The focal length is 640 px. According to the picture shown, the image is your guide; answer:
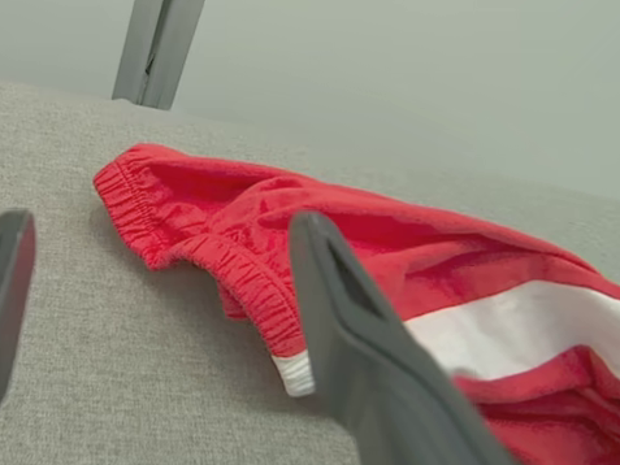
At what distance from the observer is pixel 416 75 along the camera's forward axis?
865mm

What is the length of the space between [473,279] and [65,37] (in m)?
0.559

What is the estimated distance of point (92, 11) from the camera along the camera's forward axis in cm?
66.0

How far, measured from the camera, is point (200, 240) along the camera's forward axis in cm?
25.4

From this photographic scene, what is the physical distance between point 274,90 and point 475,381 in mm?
599

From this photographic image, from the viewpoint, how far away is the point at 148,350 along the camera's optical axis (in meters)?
0.246

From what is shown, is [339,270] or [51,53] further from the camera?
[51,53]

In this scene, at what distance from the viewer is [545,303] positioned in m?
0.284

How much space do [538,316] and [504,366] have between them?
2.6 cm

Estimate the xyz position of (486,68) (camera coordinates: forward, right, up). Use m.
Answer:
(0.896, 0.225, 0.216)

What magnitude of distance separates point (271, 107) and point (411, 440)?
2.527 feet

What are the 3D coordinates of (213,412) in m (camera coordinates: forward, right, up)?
(0.238, -0.035, -0.067)

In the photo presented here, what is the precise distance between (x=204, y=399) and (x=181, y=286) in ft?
0.200

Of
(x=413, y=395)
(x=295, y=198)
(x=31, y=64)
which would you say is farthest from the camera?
(x=31, y=64)

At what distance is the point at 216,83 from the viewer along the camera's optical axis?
77.2 cm

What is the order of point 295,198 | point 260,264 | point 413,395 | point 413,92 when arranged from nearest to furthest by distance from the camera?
1. point 413,395
2. point 260,264
3. point 295,198
4. point 413,92

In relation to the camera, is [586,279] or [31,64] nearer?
[586,279]

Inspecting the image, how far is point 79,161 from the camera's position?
0.335 m

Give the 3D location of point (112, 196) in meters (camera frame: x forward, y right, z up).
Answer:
(0.273, -0.087, 0.016)

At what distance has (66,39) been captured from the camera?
26.21 inches

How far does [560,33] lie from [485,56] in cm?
10.3

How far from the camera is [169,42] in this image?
71.9cm

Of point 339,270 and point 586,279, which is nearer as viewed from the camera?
point 339,270
